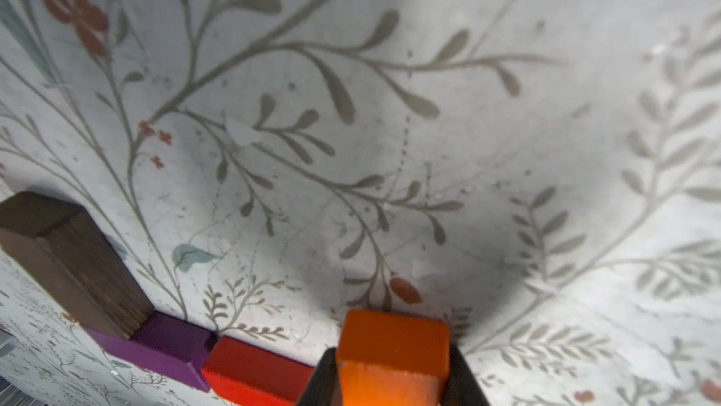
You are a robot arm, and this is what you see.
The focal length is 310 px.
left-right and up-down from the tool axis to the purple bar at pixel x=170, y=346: Left: 10 centimeters, then down: 3 centimeters.
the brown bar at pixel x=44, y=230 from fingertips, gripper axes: Left: 12 centimeters, then up: 3 centimeters, then forward: 2 centimeters.
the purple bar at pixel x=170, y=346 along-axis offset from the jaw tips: 3 centimeters.
